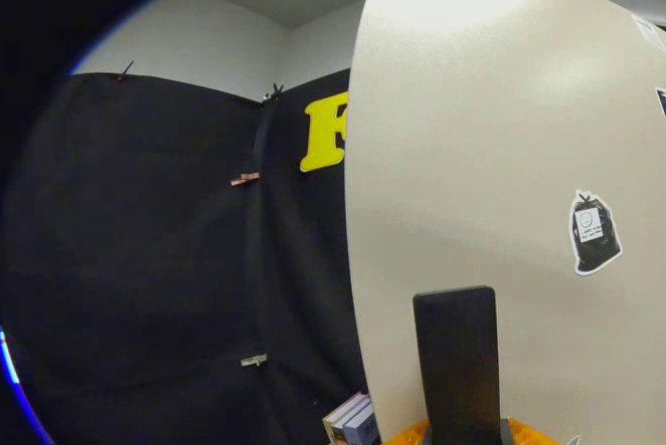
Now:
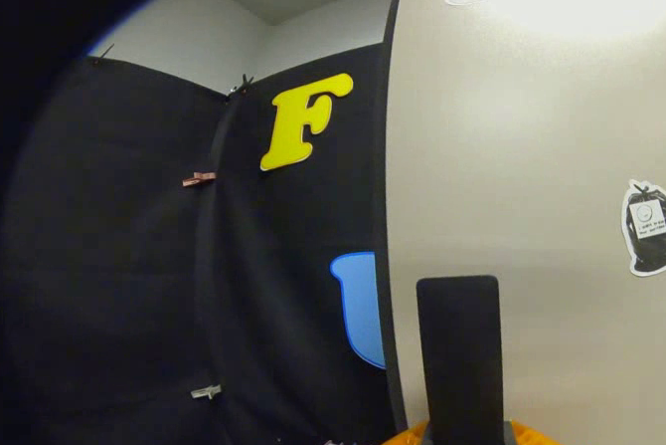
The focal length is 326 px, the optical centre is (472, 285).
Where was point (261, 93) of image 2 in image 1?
[294, 101]
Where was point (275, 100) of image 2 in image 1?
[307, 109]
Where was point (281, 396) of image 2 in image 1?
[320, 360]
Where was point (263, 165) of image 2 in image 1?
[303, 167]
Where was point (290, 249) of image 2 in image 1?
[330, 238]
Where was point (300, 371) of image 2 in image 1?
[337, 339]
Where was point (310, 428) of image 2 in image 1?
[343, 390]
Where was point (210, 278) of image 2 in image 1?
[259, 263]
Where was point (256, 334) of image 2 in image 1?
[301, 309]
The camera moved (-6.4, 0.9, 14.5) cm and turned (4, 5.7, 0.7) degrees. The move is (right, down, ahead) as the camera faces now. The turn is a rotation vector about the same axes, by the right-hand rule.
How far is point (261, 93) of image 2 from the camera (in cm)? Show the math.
In image 1: (294, 101)
Lens distortion: too large to triangulate
Depth by eye ≈ 63.0 cm
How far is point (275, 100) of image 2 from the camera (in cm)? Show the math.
In image 1: (307, 109)
Lens distortion: too large to triangulate
Depth by eye ≈ 62.6 cm
